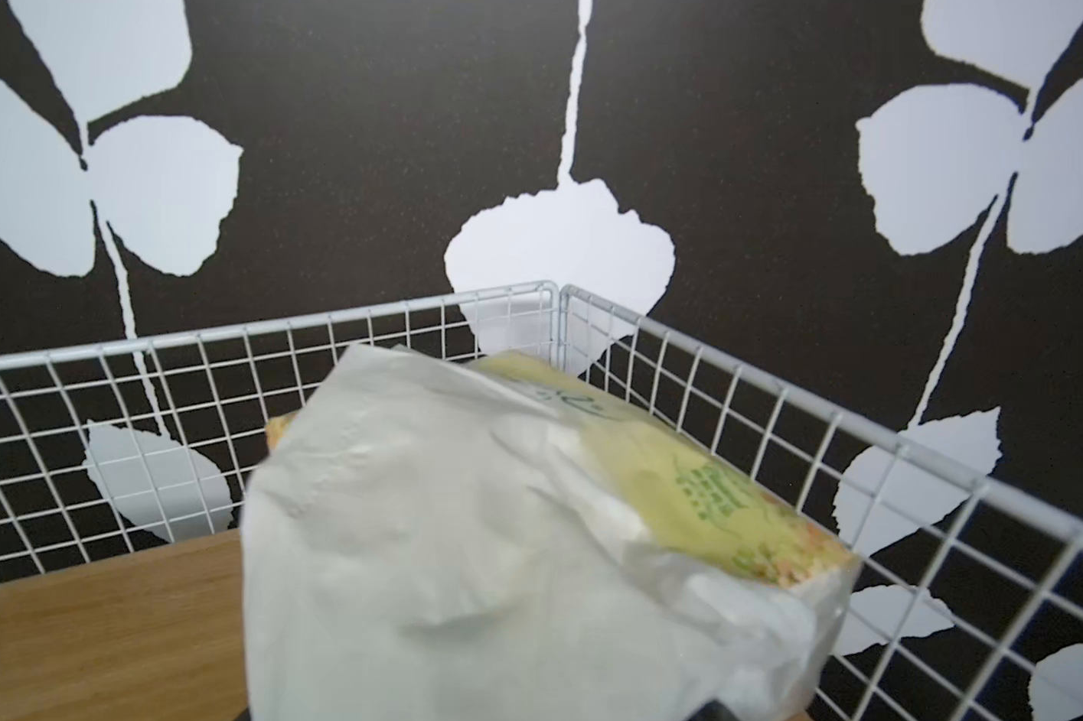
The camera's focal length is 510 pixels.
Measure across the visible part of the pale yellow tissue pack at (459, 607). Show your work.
Real size ~ 11.5 cm
Opposite edges: (243, 607), (849, 607)
Apparent size = 849 - 243 = 606 px
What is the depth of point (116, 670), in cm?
14.2
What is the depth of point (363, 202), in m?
0.231
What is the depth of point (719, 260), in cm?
24.0
